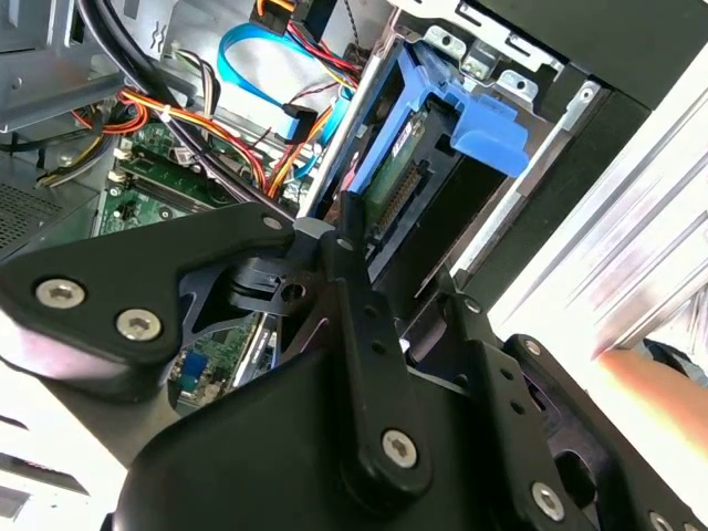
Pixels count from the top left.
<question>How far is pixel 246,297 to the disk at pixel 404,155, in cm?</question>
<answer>Looks like 6.4 cm.</answer>
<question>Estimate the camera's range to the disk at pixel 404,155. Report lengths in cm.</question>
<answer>About 13.3 cm.</answer>
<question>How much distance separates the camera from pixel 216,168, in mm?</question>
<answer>Approximately 284 mm.</answer>
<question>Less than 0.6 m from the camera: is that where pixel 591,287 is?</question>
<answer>Yes.</answer>
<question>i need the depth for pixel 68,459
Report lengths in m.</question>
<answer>Somewhere near 0.065 m.</answer>
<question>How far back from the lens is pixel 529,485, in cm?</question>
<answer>Close to 6.9 cm.</answer>
